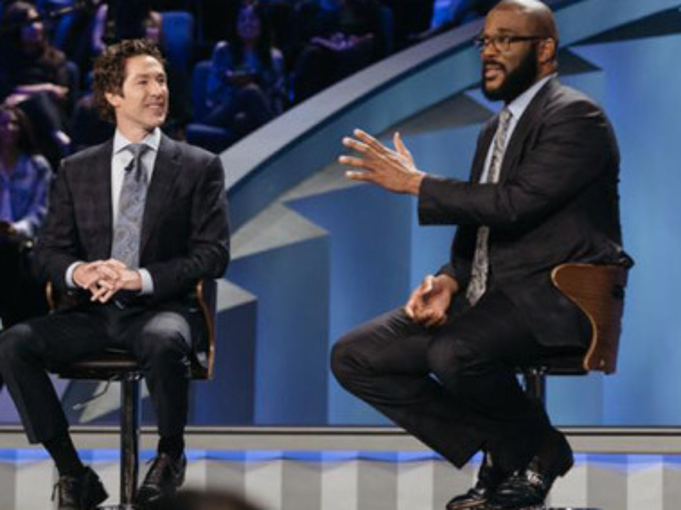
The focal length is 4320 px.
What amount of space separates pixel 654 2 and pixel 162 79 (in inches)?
136

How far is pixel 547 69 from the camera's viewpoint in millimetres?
9413

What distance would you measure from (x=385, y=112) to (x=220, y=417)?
3.39 ft

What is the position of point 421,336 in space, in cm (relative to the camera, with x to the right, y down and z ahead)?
(17, 17, 919)

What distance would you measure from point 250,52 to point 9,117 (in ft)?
8.29

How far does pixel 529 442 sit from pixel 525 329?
235mm

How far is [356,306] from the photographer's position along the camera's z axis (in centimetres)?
1308

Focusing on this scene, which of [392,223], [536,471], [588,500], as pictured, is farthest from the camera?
[392,223]

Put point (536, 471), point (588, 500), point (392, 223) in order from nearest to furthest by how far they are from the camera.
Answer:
1. point (536, 471)
2. point (588, 500)
3. point (392, 223)

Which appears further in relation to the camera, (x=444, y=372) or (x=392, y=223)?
(x=392, y=223)

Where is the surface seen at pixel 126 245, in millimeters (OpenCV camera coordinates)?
(-493, -23, 9975)

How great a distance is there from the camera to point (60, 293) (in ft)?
32.6

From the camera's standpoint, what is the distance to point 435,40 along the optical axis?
13458 mm

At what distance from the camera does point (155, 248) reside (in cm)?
993

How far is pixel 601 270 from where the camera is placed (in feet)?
29.5

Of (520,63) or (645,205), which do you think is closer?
(520,63)

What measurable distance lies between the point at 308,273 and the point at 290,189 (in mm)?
288

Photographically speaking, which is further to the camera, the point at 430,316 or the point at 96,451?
the point at 96,451

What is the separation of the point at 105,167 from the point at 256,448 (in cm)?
121

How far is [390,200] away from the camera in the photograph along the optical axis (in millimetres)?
13093

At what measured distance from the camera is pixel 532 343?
8.92m

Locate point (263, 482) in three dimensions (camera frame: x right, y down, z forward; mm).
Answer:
(-200, 589, 11207)

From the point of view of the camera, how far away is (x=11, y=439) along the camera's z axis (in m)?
11.1
